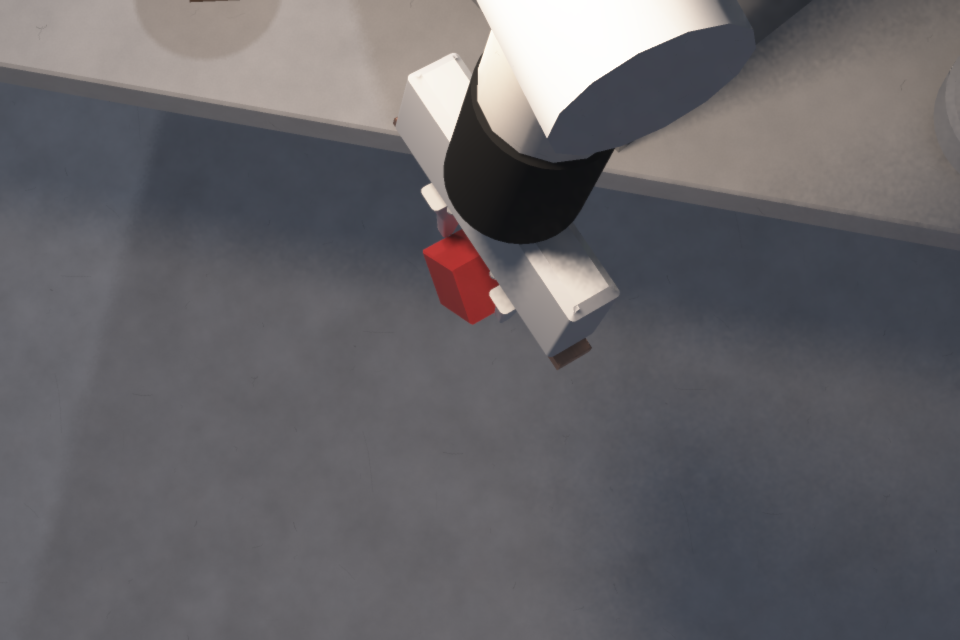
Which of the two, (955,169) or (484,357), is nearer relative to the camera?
(955,169)

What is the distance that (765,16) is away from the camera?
932 mm

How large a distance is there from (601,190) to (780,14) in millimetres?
714

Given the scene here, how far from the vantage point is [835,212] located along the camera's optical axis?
3.082 feet

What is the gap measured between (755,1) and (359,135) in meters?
0.242

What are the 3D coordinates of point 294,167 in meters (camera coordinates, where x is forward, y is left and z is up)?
(1.674, 0.189, 0.155)

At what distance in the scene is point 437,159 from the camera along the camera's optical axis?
686mm

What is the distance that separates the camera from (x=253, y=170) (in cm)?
167.4

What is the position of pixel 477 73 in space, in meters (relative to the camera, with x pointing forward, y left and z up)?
(0.586, 0.001, 0.088)

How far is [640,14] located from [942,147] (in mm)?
508

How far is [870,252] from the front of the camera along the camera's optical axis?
1.637 meters

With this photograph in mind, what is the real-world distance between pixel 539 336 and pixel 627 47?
22.4 cm

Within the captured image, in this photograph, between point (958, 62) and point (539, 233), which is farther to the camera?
point (958, 62)

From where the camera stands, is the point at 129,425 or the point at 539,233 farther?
the point at 129,425

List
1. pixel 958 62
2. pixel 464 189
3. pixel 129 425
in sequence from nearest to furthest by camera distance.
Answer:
pixel 464 189, pixel 958 62, pixel 129 425

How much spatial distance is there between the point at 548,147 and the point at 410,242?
42.72 inches

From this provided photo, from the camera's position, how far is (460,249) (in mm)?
745

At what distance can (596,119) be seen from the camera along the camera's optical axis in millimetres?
512

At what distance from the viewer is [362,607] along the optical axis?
5.082ft

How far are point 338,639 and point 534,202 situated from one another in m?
1.007

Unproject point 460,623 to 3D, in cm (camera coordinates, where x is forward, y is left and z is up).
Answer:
(154.3, 1.8, -28.5)

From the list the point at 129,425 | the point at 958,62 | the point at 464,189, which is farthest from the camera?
the point at 129,425

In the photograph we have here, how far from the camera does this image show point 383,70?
96.7 cm
